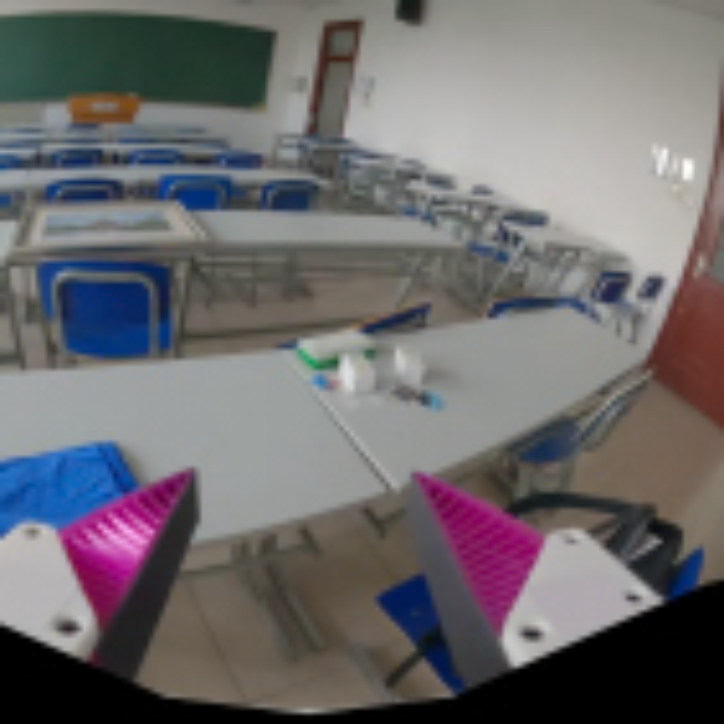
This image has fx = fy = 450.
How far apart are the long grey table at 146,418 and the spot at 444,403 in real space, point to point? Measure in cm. Estimated: 55.2 cm.
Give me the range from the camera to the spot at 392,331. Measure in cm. Looks like 110.7 cm.
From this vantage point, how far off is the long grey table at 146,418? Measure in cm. Maybe 64.2 cm.
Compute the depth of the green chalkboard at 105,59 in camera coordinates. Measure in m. Roughly 4.687 m from the viewpoint.
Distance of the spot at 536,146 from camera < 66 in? no
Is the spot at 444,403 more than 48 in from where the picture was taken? no
